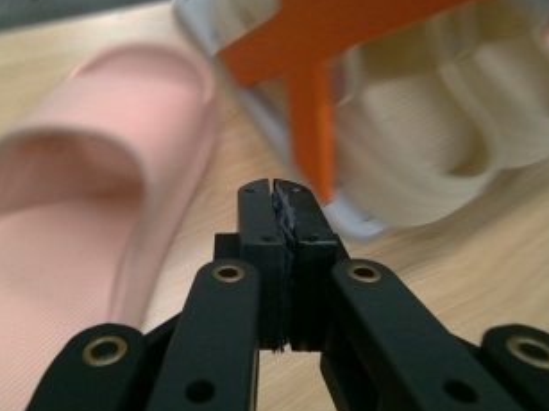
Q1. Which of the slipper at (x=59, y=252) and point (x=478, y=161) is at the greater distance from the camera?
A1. point (x=478, y=161)

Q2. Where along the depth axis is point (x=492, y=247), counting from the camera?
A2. around 289 mm

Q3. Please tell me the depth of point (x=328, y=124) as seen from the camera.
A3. around 226 mm

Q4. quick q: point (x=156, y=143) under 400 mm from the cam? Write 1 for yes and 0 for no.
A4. 1

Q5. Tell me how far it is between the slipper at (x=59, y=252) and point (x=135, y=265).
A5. around 42 mm

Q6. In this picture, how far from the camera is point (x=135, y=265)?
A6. around 213 mm

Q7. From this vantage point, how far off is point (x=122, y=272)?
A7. around 209 mm

